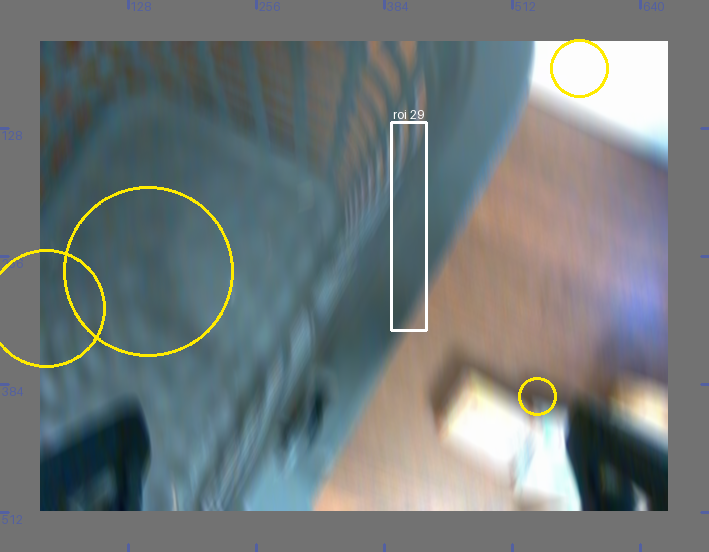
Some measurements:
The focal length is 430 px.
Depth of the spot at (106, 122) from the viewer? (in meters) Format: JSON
{"answer_m": 0.376}
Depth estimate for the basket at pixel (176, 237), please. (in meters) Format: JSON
{"answer_m": 0.372}
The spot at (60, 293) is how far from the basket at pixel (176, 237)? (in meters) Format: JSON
{"answer_m": 0.108}
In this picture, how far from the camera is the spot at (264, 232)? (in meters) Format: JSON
{"answer_m": 0.376}
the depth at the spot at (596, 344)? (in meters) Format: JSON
{"answer_m": 0.405}
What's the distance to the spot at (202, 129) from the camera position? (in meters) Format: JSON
{"answer_m": 0.382}
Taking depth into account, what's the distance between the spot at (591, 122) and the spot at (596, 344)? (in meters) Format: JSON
{"answer_m": 0.224}
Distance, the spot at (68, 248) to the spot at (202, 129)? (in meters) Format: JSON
{"answer_m": 0.155}
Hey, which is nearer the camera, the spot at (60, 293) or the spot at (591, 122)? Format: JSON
{"answer": "spot at (60, 293)"}
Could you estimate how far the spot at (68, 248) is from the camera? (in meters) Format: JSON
{"answer_m": 0.367}
